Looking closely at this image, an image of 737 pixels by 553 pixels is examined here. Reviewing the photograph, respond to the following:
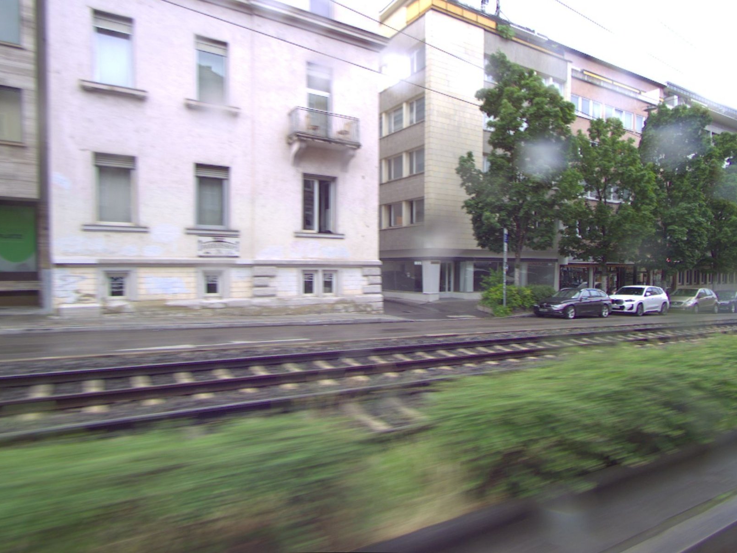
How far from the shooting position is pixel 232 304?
53.7ft

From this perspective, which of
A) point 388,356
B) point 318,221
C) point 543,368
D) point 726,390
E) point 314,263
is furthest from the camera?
point 318,221

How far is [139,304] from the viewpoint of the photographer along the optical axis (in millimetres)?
14692

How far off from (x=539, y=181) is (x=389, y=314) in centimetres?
994

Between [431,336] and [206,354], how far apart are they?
5611mm

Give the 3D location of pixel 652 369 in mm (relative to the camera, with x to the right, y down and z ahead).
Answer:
(2099, 664, 3451)

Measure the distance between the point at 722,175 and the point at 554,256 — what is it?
15.3 meters

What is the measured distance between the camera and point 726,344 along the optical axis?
16.7 ft

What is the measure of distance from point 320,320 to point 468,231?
1439 centimetres

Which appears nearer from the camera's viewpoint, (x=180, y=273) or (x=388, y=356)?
(x=388, y=356)

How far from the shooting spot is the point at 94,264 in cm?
1407

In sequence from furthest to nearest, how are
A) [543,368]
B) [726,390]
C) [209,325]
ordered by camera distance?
[209,325] > [543,368] > [726,390]

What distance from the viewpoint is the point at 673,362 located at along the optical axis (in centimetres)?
367

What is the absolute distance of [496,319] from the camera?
59.8ft

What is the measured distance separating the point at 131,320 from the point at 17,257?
22.1 feet

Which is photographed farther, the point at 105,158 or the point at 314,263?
the point at 314,263

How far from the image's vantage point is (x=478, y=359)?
9.25m

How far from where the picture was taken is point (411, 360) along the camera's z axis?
8.61 metres

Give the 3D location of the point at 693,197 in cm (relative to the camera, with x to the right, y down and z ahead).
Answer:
(2208, -511, 3193)

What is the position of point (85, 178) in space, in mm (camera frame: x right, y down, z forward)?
(-8884, -2971, 13888)

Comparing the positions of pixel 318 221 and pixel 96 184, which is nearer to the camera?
pixel 96 184

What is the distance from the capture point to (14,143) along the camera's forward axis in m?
14.9

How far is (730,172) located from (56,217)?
4419 cm
